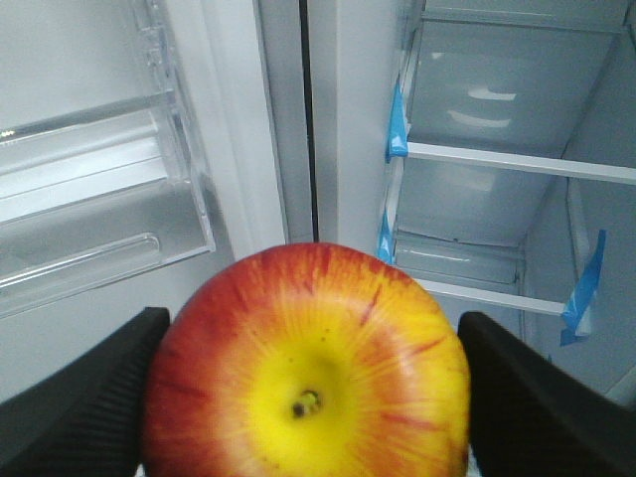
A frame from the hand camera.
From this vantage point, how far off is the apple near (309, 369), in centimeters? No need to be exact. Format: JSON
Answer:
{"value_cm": 9}
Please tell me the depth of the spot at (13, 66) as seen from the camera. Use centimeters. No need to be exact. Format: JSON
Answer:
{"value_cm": 23}
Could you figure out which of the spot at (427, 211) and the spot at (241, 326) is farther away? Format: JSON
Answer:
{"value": "spot at (427, 211)"}
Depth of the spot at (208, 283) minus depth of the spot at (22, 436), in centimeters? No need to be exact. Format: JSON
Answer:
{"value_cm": 4}
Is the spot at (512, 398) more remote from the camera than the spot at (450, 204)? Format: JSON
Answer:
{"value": false}
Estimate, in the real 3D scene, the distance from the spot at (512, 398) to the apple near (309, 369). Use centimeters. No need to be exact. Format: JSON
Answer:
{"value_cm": 4}
